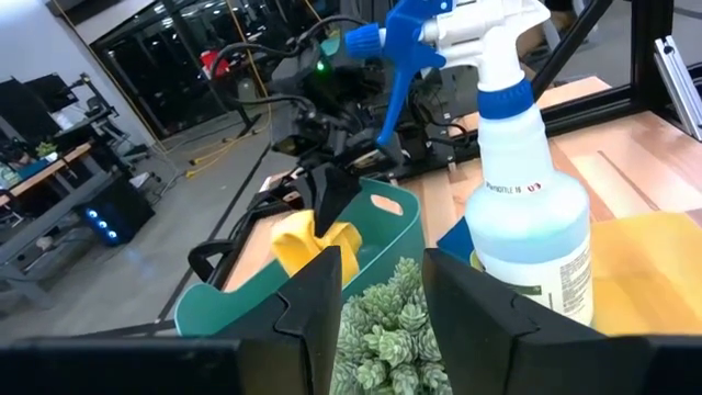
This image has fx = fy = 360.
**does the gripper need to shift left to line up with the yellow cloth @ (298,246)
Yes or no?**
yes

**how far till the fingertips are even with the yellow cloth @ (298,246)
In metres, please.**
0.256 metres

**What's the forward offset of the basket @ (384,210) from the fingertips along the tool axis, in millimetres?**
341 millimetres

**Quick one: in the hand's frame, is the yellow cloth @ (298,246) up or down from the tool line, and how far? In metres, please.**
0.126 metres down

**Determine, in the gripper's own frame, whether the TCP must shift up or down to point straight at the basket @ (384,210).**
down

